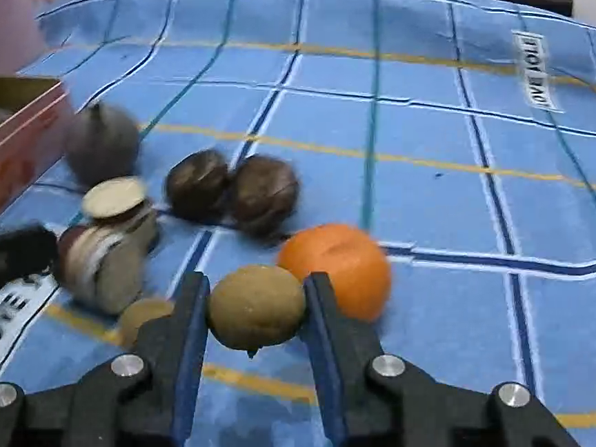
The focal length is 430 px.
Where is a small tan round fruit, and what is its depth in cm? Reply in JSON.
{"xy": [256, 308], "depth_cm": 10.5}
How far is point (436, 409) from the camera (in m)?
0.06
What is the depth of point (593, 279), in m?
0.15
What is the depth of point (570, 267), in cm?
16.4
